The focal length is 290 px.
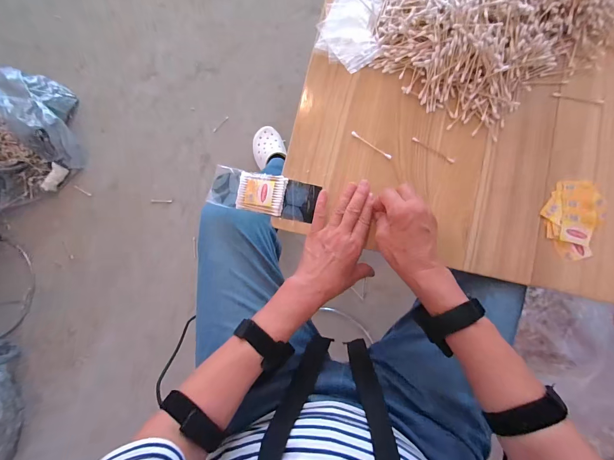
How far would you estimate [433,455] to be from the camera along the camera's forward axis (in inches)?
13.50

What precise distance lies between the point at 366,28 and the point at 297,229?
341 millimetres

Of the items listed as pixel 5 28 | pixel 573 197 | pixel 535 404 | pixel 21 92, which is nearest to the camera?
pixel 535 404

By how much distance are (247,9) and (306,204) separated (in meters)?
0.940

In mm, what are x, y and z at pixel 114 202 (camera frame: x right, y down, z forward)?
(-669, -97, 1024)

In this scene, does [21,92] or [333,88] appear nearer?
[333,88]

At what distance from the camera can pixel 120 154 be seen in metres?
1.024

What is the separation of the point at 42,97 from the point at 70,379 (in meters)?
0.935

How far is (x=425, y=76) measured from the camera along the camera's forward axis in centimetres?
45.2

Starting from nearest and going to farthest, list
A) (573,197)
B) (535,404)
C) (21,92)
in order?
1. (535,404)
2. (573,197)
3. (21,92)

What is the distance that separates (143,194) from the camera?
1.030m

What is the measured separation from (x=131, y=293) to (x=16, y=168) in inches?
22.97

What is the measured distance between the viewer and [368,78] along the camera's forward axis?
1.537 feet

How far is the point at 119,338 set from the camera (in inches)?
40.51

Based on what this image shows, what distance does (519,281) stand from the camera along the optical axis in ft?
1.363

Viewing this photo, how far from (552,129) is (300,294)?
447 millimetres

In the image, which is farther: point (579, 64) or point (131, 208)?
point (131, 208)

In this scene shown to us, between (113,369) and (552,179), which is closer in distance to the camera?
(552,179)

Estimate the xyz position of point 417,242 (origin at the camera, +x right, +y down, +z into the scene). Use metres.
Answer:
(0.135, 0.015, 0.359)

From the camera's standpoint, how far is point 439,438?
356 mm

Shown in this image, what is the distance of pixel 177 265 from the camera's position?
3.290 ft

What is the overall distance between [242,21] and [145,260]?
89.1 cm

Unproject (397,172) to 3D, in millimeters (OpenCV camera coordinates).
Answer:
(139, -88, 450)
